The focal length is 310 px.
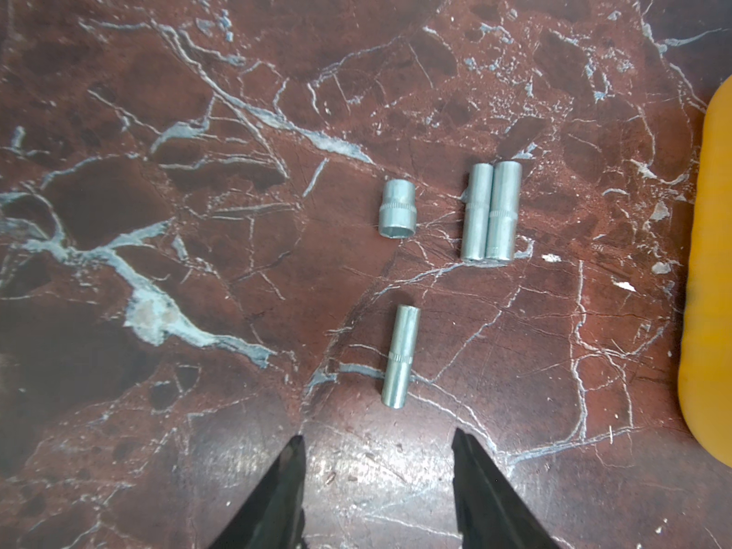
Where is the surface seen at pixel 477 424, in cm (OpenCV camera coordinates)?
(5.9, 7.4, 15.8)

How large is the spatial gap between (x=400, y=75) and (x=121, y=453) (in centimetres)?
21.5

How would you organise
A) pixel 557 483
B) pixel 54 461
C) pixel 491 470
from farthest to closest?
pixel 557 483
pixel 54 461
pixel 491 470

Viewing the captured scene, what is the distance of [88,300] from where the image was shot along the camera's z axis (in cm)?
14.2

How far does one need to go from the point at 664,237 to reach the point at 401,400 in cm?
18.3

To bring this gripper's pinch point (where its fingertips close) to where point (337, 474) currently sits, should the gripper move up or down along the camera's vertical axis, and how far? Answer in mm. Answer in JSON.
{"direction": "down", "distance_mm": 40}

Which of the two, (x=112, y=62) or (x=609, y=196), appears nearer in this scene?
(x=112, y=62)

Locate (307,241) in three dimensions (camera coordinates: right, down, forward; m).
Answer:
(-0.028, -0.015, 0.154)

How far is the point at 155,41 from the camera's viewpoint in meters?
0.15

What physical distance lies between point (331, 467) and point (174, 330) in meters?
0.10

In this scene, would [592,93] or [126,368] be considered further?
[592,93]

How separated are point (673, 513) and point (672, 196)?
0.17 metres

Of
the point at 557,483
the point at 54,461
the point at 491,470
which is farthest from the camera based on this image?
the point at 557,483

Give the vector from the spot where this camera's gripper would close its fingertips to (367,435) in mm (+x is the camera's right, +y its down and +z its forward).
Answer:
(-4, 24, 57)

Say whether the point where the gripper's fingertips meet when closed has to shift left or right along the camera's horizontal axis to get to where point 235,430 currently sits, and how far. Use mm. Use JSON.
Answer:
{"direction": "left", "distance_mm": 65}

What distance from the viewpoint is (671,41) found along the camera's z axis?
0.600 feet

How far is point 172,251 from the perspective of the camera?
0.15m

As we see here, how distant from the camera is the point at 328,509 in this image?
149 mm

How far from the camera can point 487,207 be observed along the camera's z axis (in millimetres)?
154

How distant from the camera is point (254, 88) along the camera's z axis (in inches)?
6.06

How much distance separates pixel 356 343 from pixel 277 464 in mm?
76

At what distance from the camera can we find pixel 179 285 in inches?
5.76

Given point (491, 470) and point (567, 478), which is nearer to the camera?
point (491, 470)

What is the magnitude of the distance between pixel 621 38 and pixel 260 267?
24.6cm

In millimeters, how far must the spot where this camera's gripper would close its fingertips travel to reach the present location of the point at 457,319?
83

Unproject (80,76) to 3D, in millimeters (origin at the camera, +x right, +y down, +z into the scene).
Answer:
(-129, -85, 146)

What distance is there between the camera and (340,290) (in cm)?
15.4
